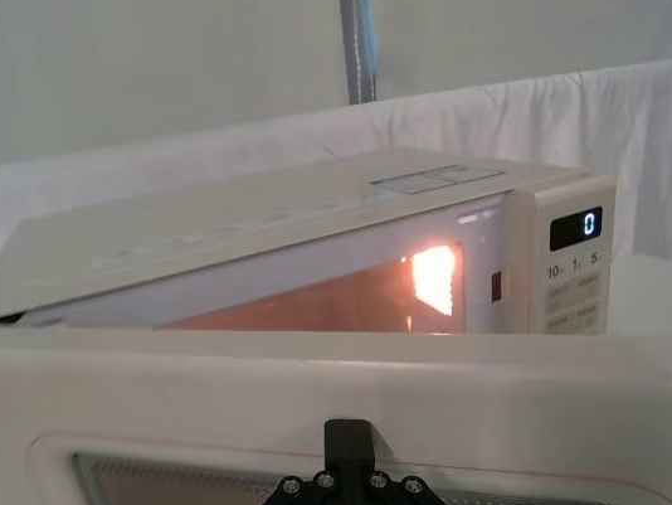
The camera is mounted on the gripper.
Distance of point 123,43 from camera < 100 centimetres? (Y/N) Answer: Y
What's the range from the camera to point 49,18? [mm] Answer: 698 millimetres
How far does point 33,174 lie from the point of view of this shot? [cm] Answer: 51.6 centimetres
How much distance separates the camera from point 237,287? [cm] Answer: 27.5 centimetres
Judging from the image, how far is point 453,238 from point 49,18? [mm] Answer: 693 millimetres
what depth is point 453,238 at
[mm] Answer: 331 millimetres
